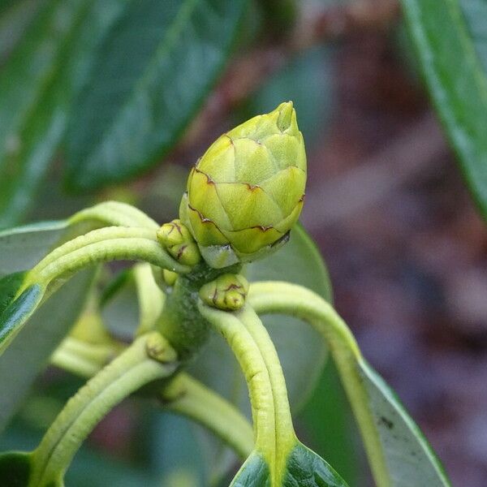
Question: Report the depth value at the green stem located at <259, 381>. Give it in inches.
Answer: approx. 8 inches

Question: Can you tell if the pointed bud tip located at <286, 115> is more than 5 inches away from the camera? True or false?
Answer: true

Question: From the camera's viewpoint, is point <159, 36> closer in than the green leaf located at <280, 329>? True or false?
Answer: false

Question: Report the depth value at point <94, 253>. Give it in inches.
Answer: approx. 8 inches

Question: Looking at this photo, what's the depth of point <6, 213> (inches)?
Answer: approx. 14 inches

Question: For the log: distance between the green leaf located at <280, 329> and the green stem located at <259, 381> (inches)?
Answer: approx. 3 inches

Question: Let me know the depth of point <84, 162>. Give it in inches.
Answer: approx. 13 inches

